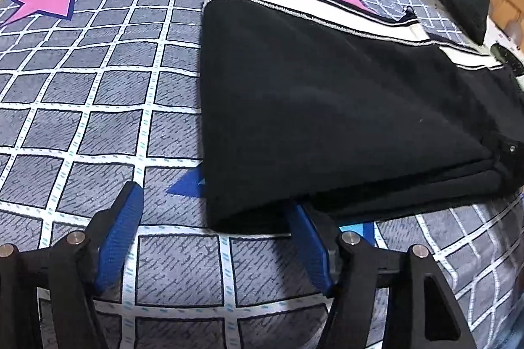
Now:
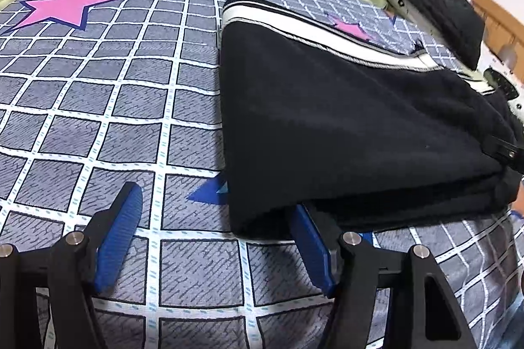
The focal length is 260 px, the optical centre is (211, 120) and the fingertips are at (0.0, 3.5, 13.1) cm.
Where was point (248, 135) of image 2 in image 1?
[230, 119]
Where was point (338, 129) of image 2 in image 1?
[324, 107]
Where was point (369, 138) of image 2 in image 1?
[359, 118]
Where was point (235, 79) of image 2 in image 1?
[217, 58]
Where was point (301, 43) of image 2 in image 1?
[284, 13]
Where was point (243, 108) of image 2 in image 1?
[226, 89]
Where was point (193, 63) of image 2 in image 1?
[180, 43]
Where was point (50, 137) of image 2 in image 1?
[32, 132]
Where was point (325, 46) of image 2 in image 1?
[309, 15]
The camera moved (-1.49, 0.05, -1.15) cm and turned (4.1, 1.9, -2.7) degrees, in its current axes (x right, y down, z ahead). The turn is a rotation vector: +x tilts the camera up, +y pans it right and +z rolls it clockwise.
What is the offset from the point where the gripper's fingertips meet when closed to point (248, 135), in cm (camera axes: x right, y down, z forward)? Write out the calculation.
In image 1: (230, 119)
Lens distortion: small
Without the rotation = (230, 119) rotated by (-4.1, -1.9, 2.7) degrees = (221, 138)
Parallax in x = 221 - 248 = -27 px
Pixels from centre = 221 - 211 = 10 px
Depth = (focal length * move right - pixels from centre * move ahead) / parallax = (260 * (-1.49) - 10 * (-1.15)) / (-27) = (-387.4 - (-11.5)) / (-27) = -375.9 / (-27) = 13.9 cm
Right of the camera = (x - centre x) * depth / focal length = (248 - 211) * 13.9 / 260 = 2.0 cm
Down from the camera = (y - centre y) * depth / focal length = (135 - 120) * 13.9 / 260 = 0.8 cm
Offset = (right, down, depth) - fingertips = (2.0, 0.8, 13.9) - (0.0, 3.5, 13.1) = (2.0, -2.7, 0.8) cm
Between the fingers? no
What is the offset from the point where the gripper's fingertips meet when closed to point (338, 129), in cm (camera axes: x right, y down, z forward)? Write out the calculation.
In image 1: (324, 107)
Lens distortion: too large to triangulate
Estimated depth ~ 14.0 cm
Right of the camera ~ 7.5 cm
Down from the camera ~ 0.5 cm
Offset = (right, down, depth) - fingertips = (7.5, 0.5, 14.0) - (0.0, 3.5, 13.1) = (7.5, -3.0, 0.9) cm
Between the fingers? no
